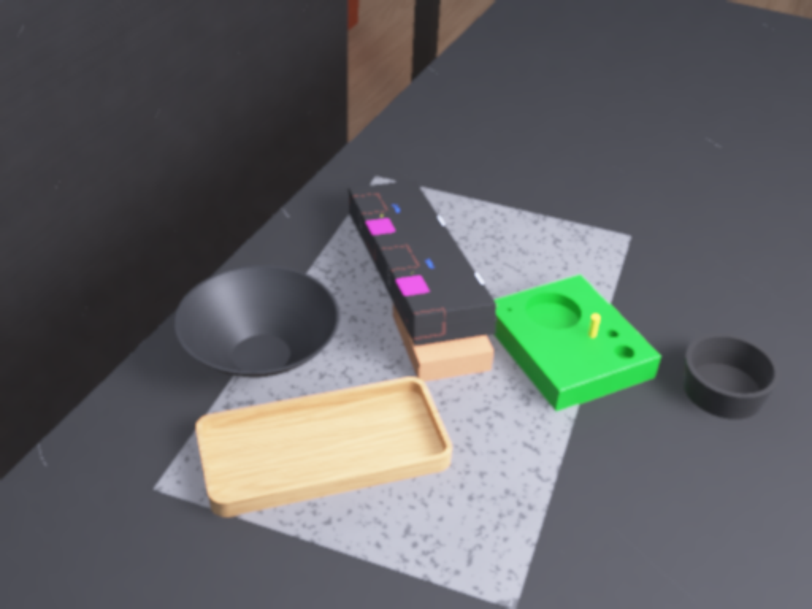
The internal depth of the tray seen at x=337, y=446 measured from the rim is 12 mm.
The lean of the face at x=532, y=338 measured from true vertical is 89 deg.
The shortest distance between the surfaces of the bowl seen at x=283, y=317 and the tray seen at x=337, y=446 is 20 mm.
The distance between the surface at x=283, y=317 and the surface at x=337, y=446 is 144 mm.
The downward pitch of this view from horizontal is 41 deg.
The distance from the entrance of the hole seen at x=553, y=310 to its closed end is 13 mm.
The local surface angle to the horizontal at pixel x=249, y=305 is 44 deg.
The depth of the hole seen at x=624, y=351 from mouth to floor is 12 mm.
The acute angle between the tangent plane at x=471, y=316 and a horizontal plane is 81 deg.
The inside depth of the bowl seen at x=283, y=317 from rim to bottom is 42 mm.
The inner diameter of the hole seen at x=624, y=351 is 18 mm.
